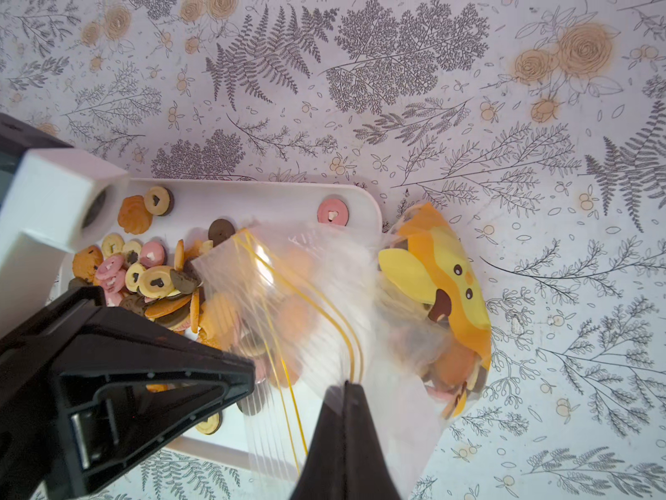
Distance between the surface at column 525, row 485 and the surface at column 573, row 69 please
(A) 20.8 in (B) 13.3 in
B

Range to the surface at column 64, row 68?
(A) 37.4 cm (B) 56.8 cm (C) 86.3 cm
A

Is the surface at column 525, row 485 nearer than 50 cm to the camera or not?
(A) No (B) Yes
B

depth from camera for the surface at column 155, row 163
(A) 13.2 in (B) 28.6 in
A

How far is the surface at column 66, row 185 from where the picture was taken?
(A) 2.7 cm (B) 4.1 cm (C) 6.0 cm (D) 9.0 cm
D

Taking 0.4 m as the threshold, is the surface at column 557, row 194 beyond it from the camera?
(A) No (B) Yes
A

